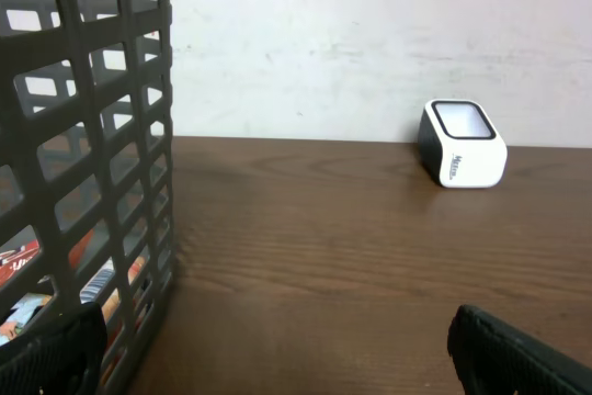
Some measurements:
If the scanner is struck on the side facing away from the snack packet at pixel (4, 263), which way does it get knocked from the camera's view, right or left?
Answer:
left
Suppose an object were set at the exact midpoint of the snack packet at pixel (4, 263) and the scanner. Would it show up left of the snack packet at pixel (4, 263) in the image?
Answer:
no
